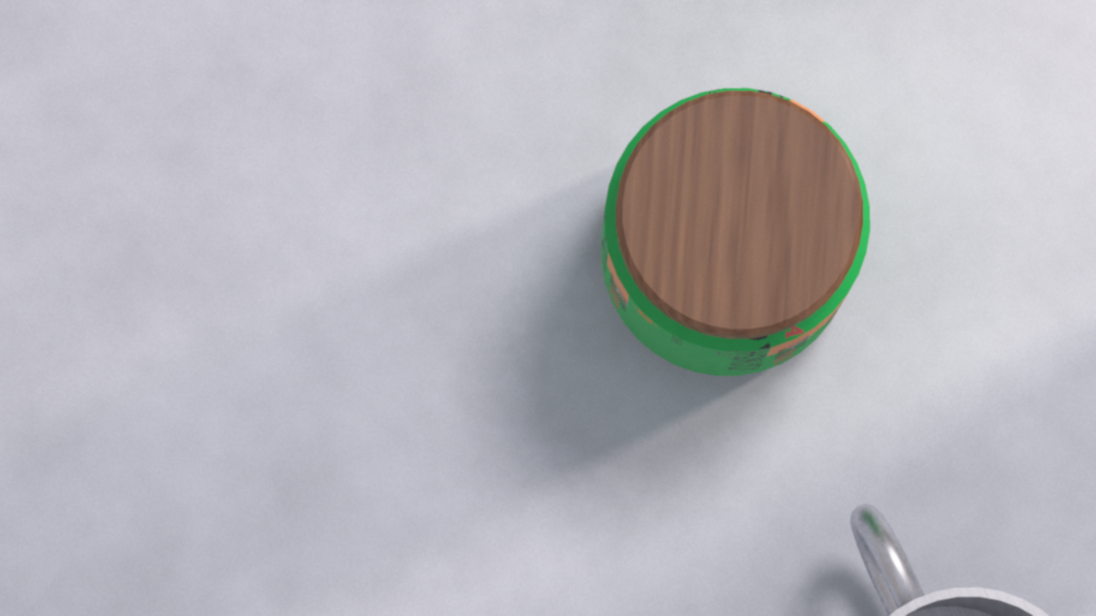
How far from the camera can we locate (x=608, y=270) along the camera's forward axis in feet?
5.446

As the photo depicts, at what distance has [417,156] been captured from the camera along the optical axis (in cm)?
172.2

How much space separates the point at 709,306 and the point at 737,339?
2.1cm

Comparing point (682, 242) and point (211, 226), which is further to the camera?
point (211, 226)

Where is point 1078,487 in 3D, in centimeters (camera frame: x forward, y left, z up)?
(171.1, -18.4, -6.2)

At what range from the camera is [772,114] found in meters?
1.604

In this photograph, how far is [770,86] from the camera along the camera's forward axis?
1725 mm

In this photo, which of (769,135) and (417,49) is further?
(417,49)

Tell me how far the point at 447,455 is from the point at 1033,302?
8.28 inches

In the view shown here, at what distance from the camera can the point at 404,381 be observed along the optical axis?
171.4 cm

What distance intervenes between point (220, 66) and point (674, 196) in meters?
0.205

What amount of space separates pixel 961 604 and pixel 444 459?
0.608 ft

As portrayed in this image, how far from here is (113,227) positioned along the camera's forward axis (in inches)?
67.69

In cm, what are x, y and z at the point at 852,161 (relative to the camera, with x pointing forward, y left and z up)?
(162.1, -10.0, 4.8)

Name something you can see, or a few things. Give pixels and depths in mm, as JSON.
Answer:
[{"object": "mug", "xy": [905, 583], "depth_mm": 1631}]

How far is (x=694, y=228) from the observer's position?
1600 millimetres

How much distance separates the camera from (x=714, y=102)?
5.263 feet

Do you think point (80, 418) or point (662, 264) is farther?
point (80, 418)
